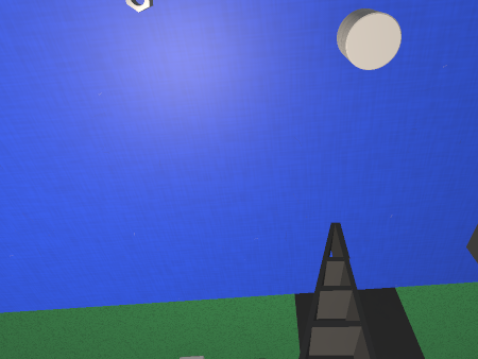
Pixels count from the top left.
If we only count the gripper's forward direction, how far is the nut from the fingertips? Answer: About 5.6in
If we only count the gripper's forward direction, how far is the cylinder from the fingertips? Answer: About 4.7in
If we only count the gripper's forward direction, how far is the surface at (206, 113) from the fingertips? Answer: About 5.8in
